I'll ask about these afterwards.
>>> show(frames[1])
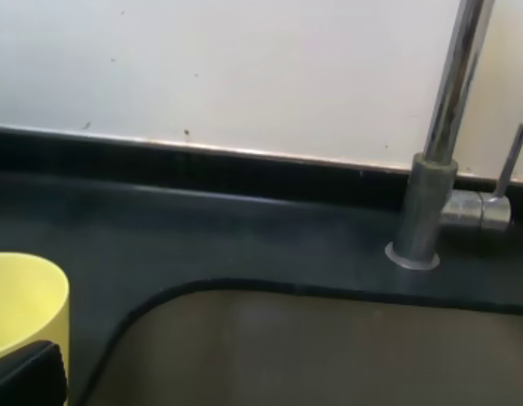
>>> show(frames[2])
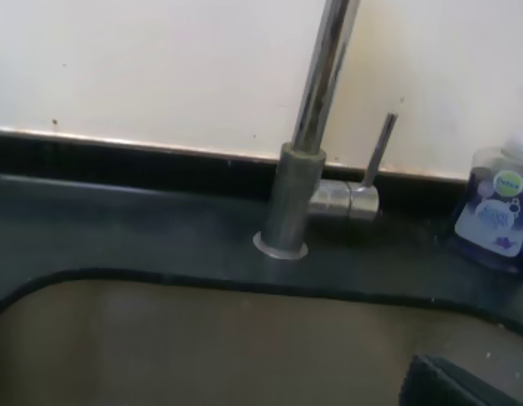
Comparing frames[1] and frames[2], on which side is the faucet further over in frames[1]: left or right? Right
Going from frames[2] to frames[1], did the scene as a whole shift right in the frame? Yes
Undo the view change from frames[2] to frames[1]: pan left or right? Right
